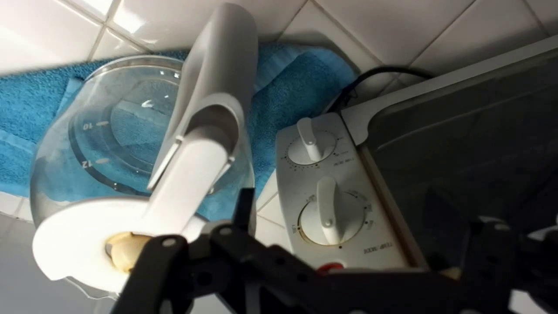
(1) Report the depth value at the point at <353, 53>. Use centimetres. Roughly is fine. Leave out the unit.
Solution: 28
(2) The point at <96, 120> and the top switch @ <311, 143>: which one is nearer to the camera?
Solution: point at <96, 120>
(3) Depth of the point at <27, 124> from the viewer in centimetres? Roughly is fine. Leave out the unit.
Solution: 28
